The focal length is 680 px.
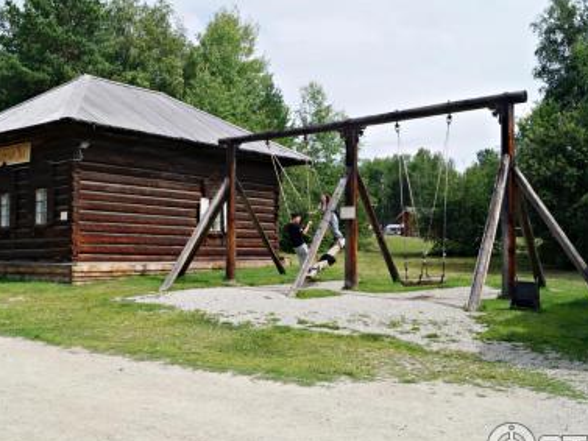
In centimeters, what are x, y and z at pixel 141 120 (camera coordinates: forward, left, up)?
(2143, 490, 320)

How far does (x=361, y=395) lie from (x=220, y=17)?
165ft

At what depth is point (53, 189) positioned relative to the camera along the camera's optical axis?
790 inches

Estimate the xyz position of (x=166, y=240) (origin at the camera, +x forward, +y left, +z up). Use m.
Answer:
(22.03, 4.21, -0.67)

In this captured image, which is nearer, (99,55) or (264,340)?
(264,340)

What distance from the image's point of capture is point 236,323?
1113cm

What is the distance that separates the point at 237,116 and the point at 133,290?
30191 millimetres

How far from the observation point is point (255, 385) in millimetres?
6930

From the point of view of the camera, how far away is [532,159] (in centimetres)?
3284

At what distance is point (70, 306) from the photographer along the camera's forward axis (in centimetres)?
1379

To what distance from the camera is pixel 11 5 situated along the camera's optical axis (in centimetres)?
4140

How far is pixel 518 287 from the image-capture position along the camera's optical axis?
12579 mm

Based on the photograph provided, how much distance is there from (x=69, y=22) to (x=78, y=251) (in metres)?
27.4

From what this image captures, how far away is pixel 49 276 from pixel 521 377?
50.6 feet

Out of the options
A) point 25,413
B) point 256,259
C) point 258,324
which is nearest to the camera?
point 25,413

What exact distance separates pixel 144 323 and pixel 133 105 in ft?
45.1

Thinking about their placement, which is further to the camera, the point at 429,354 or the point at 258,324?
the point at 258,324

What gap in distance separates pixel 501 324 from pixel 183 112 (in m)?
17.9

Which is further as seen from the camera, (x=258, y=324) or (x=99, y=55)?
(x=99, y=55)

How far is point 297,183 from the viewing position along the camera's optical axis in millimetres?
50535

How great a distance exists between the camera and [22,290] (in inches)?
680

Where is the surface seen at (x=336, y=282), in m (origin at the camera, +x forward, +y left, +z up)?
(18.01, -1.11, -1.65)

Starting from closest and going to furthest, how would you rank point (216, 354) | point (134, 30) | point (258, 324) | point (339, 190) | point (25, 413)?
point (25, 413) < point (216, 354) < point (258, 324) < point (339, 190) < point (134, 30)
